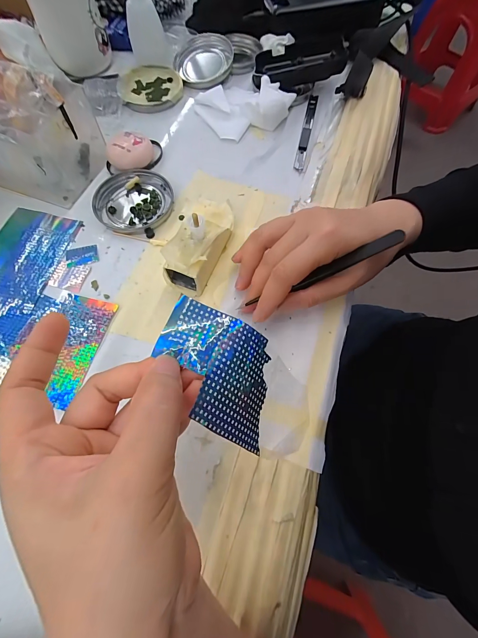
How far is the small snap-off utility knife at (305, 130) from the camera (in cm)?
33.4
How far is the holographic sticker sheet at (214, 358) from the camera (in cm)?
15.5
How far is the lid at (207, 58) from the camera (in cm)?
37.2
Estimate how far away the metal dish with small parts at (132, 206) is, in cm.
29.3
